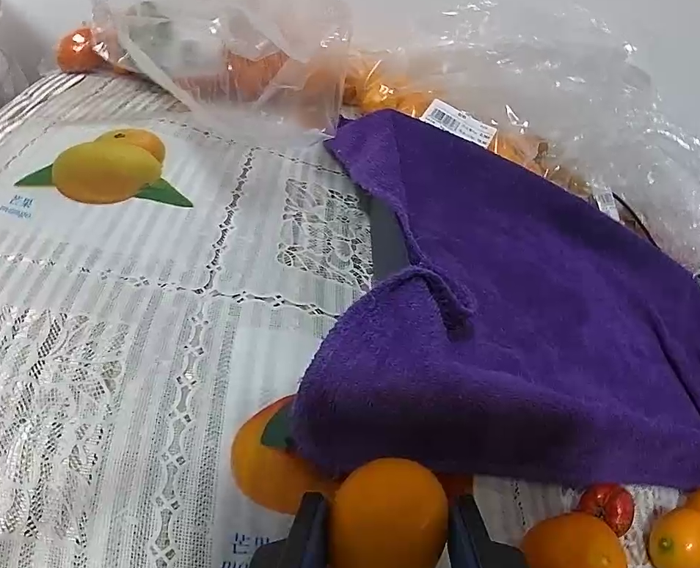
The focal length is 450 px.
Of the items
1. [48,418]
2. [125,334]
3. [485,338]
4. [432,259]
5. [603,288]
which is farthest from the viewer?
[603,288]

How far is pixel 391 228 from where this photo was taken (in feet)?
0.614

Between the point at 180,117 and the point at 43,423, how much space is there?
0.668 feet

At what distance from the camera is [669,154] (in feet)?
1.345

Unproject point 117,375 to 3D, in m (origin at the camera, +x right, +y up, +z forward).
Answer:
(-0.073, -0.025, 0.126)

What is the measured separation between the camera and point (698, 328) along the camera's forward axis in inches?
12.27

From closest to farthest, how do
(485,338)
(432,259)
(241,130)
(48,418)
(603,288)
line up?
(48,418)
(485,338)
(432,259)
(241,130)
(603,288)

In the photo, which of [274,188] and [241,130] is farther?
[241,130]

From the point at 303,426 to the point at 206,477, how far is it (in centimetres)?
3.2

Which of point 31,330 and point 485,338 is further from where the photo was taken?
point 485,338

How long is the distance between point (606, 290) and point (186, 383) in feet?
0.932

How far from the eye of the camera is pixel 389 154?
22.2 cm

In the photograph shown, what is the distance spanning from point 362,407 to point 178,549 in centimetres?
6.4

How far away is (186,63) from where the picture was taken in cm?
24.5

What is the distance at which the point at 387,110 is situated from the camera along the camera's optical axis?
0.266m

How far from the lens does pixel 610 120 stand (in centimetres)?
39.6

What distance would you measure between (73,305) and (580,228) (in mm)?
329

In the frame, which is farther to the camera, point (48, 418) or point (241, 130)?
point (241, 130)

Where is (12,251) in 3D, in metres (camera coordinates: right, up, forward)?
(-0.133, 0.022, 0.143)

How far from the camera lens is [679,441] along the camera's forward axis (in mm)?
151

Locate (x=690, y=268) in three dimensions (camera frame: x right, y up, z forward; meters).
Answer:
(0.348, 0.038, 0.374)

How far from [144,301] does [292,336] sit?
2.19 inches

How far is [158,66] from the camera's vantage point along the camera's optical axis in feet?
0.803
